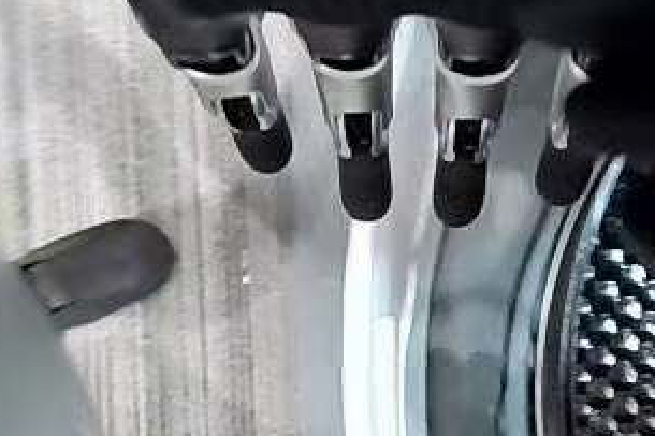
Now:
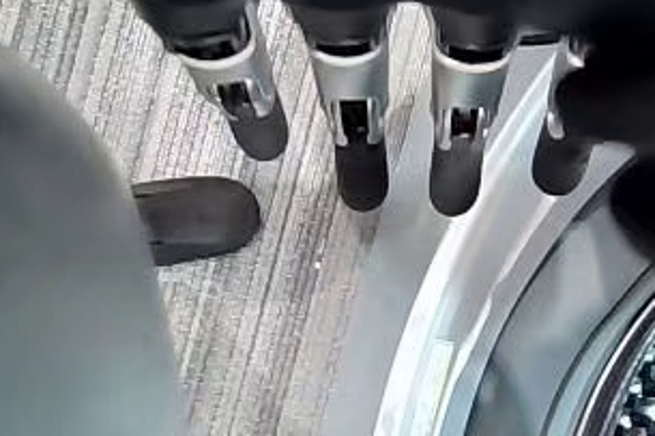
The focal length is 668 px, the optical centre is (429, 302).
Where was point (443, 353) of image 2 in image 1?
[387, 330]
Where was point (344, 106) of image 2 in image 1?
moved
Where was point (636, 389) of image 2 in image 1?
[586, 309]
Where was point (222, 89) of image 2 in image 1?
moved
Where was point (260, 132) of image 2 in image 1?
moved
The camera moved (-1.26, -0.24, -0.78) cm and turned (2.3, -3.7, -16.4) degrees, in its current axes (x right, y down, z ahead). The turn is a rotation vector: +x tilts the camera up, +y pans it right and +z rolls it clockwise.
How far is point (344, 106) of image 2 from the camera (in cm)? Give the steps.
Same point in image 1: it moved, so can't triangulate
Depth: about 16.7 cm
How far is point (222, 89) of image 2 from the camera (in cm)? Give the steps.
Same point in image 1: it moved, so can't triangulate
Depth: about 15.0 cm
